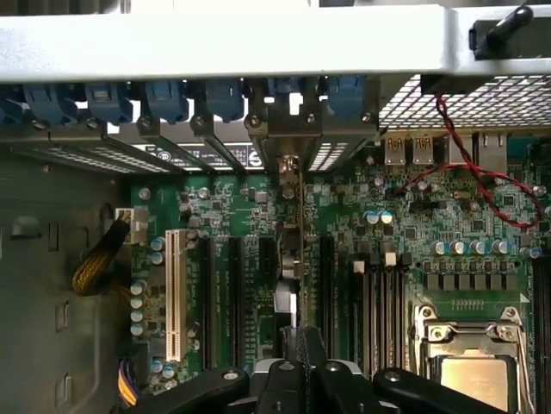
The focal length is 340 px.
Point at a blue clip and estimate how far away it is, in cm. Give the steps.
Pixel: (224, 95)
Edges: (207, 101), (242, 99)
Span in the image = sqrt((242 - 207)**2 + (101 - 99)**2) = 35 px
Real span ~ 1.2 cm
Depth = focal length * real span / span in the image = 340 * 1.2 / 35 = 11.7 cm
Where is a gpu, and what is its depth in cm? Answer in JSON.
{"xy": [291, 259], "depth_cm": 17.1}
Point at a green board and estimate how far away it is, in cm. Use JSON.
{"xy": [405, 233], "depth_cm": 23.1}
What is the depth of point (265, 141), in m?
0.133
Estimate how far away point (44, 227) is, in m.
0.164
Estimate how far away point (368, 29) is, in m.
0.082
